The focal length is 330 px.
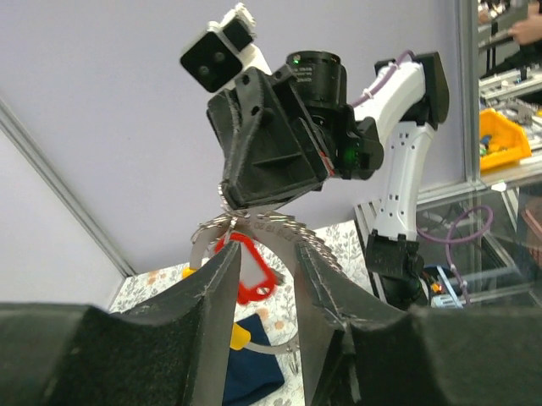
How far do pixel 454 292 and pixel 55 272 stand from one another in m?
0.90

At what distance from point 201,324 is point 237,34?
249 millimetres

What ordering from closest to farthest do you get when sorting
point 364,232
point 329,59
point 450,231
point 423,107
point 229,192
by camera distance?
point 229,192 → point 329,59 → point 423,107 → point 450,231 → point 364,232

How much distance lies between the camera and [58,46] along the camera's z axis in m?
0.70

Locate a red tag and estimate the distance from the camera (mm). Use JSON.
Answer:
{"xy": [248, 270], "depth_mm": 182}

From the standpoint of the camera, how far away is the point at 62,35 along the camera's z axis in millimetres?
685

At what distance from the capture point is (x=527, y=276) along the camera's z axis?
567 millimetres

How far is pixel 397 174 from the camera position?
21.40 inches

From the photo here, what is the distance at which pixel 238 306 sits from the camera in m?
0.75

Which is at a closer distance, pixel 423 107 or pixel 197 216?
pixel 423 107

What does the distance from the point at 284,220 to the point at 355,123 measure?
221mm

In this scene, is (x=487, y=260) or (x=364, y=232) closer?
(x=487, y=260)

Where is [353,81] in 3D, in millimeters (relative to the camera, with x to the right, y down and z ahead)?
(175, -274, 713)

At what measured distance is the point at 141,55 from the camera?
701mm

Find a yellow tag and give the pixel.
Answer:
(240,339)

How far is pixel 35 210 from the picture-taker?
0.81 m

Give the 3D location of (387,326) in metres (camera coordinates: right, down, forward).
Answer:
(0.015, 0.015, 0.042)

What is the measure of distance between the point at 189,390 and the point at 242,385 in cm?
55.7

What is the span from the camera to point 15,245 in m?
0.73
